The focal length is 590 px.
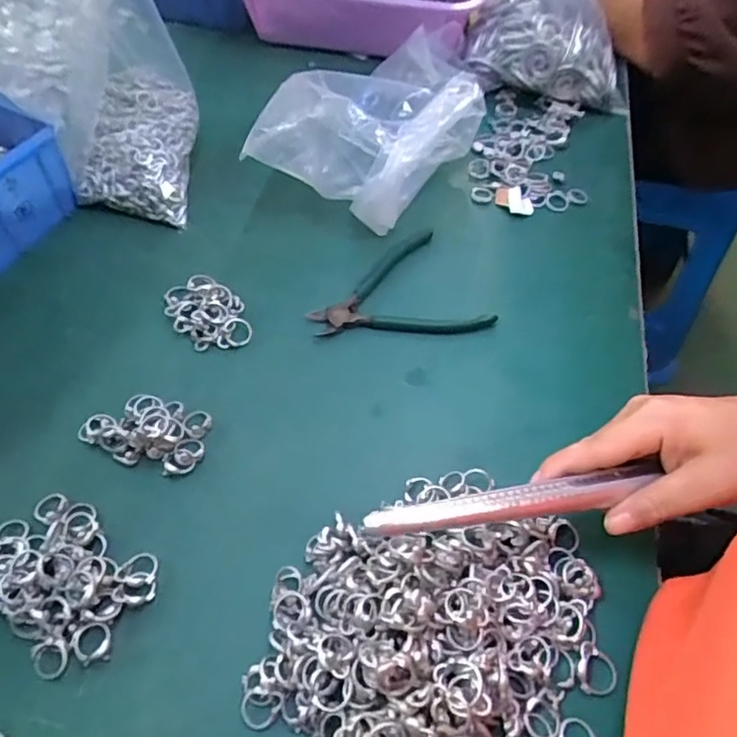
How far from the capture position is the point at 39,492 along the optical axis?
0.403 meters

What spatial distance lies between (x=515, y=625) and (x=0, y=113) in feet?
1.954

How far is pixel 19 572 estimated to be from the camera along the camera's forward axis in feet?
1.162

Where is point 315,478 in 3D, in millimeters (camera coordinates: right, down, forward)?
(-36, 76, 402)

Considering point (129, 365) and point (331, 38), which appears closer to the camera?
point (129, 365)

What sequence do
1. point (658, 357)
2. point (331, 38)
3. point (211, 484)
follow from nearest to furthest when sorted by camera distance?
1. point (211, 484)
2. point (331, 38)
3. point (658, 357)

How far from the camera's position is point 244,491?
39.9 centimetres

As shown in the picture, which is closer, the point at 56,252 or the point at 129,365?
the point at 129,365

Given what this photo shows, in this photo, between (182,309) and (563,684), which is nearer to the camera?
(563,684)

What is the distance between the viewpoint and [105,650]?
13.33 inches

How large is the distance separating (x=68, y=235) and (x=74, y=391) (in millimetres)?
184

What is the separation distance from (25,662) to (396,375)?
0.979ft

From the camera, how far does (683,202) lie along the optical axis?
2.929ft

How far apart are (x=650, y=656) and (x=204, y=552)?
10.58 inches

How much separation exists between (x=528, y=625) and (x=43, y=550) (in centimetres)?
29.6

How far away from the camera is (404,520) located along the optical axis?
29.1cm

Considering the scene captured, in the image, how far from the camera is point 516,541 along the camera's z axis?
0.367 metres

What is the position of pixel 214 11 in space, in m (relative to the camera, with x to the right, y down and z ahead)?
(-0.196, -0.454, 0.746)

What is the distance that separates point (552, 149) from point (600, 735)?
49.8cm

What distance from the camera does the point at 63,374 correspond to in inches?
18.37

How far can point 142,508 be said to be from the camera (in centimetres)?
39.5

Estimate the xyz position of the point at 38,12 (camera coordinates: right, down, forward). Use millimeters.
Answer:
(-422, -455, 750)

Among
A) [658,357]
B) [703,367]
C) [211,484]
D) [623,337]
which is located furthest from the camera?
[703,367]
